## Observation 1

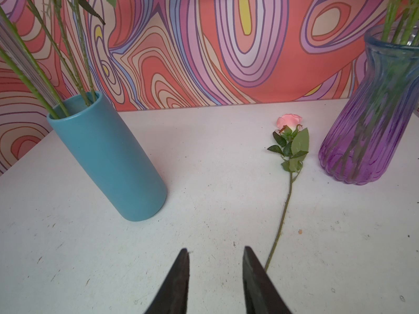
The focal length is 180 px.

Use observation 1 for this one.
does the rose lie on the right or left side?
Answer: Right.
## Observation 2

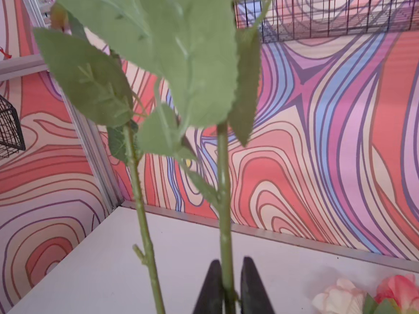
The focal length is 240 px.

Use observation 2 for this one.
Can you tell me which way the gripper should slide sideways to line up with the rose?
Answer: Right.
